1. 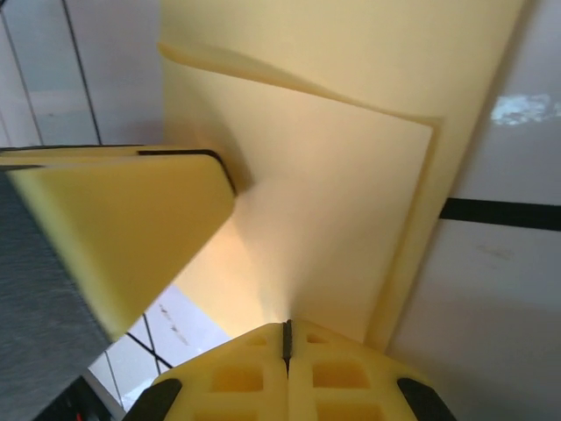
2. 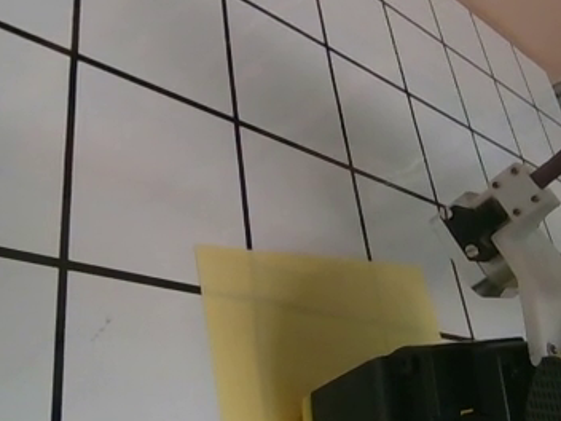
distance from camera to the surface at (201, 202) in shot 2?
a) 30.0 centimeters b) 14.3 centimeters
a)
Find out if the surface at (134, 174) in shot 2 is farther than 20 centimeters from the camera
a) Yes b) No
a)
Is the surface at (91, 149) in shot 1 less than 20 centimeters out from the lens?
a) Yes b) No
a)
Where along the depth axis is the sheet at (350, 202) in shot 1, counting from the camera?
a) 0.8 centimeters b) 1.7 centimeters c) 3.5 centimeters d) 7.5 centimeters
d)
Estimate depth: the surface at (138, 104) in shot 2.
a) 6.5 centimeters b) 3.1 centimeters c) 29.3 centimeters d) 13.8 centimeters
c)
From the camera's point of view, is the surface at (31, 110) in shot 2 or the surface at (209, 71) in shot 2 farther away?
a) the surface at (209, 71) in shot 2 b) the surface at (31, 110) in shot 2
a)
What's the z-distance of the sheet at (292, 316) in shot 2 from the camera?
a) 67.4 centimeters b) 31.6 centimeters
b)
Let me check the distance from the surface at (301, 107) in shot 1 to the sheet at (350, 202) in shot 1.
2.4 centimeters
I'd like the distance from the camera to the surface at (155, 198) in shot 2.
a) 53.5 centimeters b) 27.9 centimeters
b)
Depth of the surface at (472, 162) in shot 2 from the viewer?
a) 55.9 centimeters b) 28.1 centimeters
a)
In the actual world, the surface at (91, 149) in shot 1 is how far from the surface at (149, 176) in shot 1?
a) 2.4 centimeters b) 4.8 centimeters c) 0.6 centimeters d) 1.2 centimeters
b)
